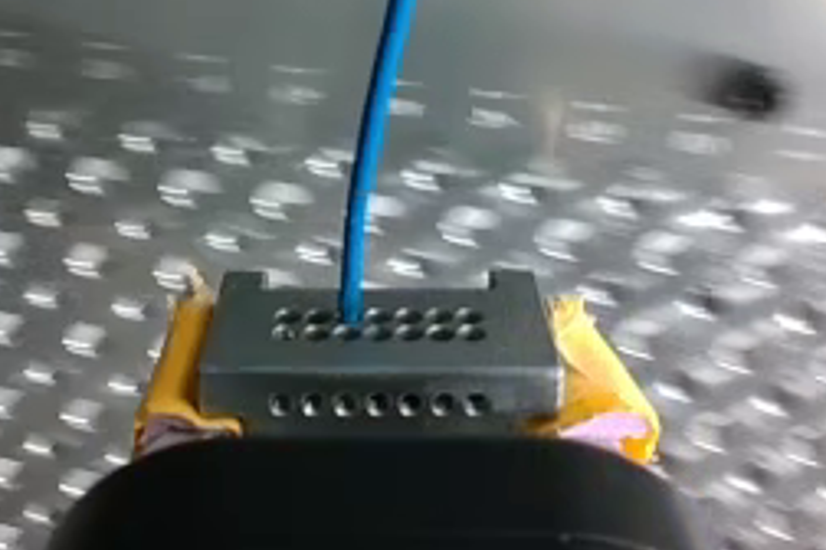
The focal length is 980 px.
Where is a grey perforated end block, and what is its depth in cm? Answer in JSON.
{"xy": [447, 361], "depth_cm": 11.0}
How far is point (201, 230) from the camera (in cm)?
21.1
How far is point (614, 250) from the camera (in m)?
0.20
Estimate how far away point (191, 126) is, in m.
0.20
